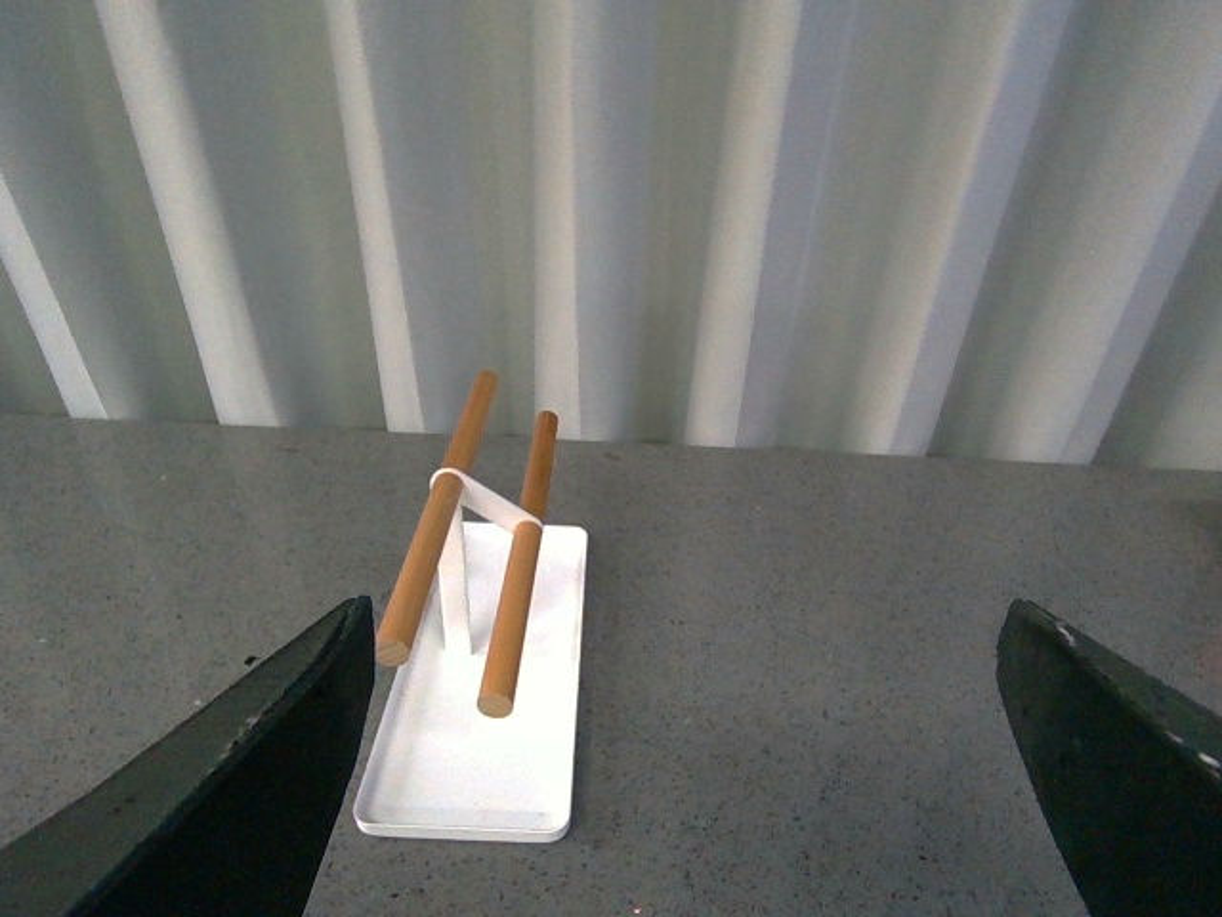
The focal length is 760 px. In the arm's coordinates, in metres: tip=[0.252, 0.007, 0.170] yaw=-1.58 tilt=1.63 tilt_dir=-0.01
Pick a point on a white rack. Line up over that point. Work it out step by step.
White rack: at (480, 734)
Spot straight below the gripper: below the image
Offset right in the image ≈ -0.074 m
Offset up in the image ≈ 0.228 m
Image right, in the arm's axes = (cos(yaw), sin(yaw)) = (cos(-1.58), sin(-1.58)) = (-0.009, -1.000)
Image up, in the arm's axes = (-sin(yaw), cos(yaw)) = (1.000, -0.009)
Move = offset right × image right + offset up × image up = -0.074 × (-0.009, -1.000) + 0.228 × (1.000, -0.009) = (0.229, 0.072) m
Goal = tip + move = (0.252, 0.007) + (0.229, 0.072) = (0.481, 0.079) m
Distance to move = √(0.229² + 0.072²) = 0.240 m
Lined up before the move (within 0.02 m)? 0.240 ≥ 0.02, so no
